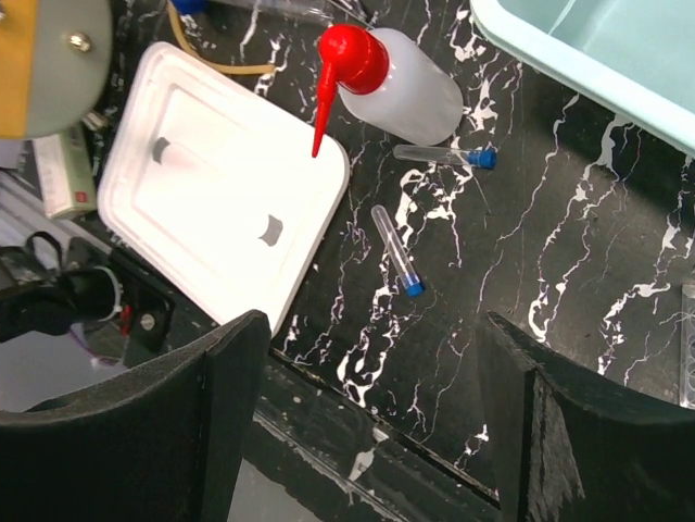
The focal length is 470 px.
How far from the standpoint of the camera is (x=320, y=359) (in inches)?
17.83

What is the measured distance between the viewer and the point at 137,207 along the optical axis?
57.2 centimetres

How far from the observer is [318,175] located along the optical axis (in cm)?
43.4

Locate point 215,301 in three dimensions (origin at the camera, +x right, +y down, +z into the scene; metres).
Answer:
(-0.136, 0.043, 0.505)

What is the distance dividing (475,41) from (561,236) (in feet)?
0.548

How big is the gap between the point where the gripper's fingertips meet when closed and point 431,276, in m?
0.250

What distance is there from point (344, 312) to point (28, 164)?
21.31 inches

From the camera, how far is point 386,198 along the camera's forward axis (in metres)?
0.410

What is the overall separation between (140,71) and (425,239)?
37.9cm

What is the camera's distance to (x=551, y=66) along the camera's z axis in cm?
20.0

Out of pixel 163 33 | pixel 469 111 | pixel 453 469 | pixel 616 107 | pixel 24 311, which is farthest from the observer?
pixel 163 33

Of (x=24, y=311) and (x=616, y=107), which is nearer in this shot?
(x=616, y=107)

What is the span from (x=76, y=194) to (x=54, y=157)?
0.052 meters

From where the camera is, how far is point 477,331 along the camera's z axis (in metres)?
0.372

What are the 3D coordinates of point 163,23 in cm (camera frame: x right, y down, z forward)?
(-20.2, -26.2, 54.1)

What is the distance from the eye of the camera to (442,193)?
382 millimetres

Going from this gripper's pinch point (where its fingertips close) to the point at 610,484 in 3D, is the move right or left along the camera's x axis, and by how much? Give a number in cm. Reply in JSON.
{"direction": "right", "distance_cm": 2.7}

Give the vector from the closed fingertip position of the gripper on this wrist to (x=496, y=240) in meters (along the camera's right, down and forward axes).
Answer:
(0.111, -0.035, 0.212)

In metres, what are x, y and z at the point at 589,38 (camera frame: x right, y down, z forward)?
(0.170, -0.156, 0.315)

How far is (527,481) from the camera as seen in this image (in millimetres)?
91

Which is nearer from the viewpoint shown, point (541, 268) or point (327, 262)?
point (541, 268)

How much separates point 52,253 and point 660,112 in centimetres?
69.6

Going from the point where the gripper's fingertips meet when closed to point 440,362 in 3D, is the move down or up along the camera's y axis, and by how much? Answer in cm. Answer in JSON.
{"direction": "down", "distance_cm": 6.6}

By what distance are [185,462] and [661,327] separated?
0.325 meters

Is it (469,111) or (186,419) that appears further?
(469,111)

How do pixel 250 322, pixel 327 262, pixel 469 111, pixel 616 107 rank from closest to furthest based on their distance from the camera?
pixel 250 322 → pixel 616 107 → pixel 469 111 → pixel 327 262

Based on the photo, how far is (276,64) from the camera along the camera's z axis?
46.4cm
